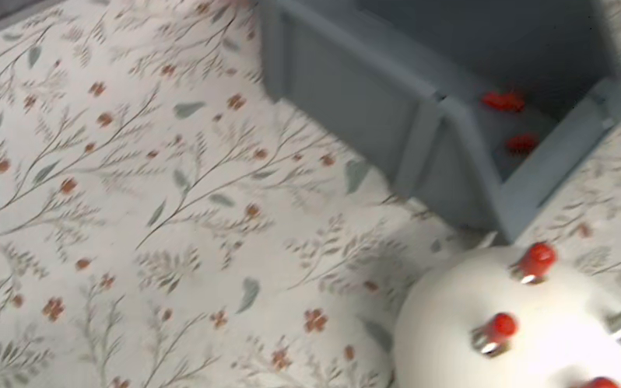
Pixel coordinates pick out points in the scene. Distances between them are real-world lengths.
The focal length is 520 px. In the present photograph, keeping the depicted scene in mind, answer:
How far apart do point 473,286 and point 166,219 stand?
233 mm

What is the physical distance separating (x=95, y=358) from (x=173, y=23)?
0.333m

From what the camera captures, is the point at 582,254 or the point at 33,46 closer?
the point at 582,254

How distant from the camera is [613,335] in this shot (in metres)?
0.290

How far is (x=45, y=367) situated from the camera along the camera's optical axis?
1.186 ft

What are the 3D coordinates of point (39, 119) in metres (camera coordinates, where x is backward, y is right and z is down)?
(-0.467, -0.268, -0.068)

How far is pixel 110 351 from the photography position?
373mm

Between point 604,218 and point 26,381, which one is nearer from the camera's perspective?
point 26,381

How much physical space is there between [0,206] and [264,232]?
0.237 m

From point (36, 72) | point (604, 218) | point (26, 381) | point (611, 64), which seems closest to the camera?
point (26, 381)

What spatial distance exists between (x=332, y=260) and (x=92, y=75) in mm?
293

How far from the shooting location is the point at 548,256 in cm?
28.7

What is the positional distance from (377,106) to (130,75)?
25.5cm

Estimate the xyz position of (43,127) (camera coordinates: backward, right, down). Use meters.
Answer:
(-0.464, -0.261, -0.059)

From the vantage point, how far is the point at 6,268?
0.392m

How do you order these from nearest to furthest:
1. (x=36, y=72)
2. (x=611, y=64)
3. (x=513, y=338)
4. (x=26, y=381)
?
(x=513, y=338) → (x=26, y=381) → (x=611, y=64) → (x=36, y=72)

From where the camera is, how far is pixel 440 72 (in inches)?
20.29

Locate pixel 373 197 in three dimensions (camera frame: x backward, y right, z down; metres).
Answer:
(-0.452, 0.044, 0.001)

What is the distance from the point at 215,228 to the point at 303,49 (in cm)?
15.1

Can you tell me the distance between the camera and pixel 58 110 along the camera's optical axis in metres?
0.474

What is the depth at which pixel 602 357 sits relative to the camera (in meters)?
0.285

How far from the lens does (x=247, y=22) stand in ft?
1.786
